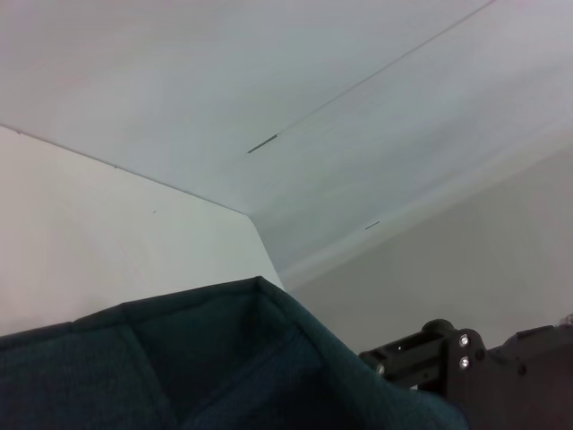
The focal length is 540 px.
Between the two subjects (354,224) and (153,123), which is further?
(354,224)

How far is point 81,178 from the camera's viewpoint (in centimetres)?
51.2

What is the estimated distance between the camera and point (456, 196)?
1395 mm

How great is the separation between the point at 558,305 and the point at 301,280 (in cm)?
67.8

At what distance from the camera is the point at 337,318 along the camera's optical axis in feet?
5.184

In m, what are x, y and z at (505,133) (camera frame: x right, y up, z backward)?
(0.427, 0.159, -1.048)

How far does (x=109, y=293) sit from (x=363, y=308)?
1.178 metres

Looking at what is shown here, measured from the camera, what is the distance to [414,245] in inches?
60.35

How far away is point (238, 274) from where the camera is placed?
73.3 centimetres

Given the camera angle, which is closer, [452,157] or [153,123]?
[153,123]

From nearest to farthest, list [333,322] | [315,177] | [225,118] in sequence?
[225,118] → [315,177] → [333,322]

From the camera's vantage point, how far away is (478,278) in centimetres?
148.9

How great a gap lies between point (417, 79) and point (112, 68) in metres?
0.386

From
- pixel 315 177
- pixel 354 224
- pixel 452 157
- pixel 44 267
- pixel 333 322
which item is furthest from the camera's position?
pixel 333 322

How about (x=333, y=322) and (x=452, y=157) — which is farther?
(x=333, y=322)

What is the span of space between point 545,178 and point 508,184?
0.093 meters

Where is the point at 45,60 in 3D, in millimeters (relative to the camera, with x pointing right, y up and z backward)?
(-170, 114, -398)

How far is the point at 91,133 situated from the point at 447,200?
42.31 inches

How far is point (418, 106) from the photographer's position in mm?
749

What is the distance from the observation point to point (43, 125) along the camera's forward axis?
1.534ft

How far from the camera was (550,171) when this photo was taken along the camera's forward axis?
1.446 metres

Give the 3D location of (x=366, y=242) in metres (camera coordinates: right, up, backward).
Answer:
(0.229, -0.066, -1.454)

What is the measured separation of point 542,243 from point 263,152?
105.4cm
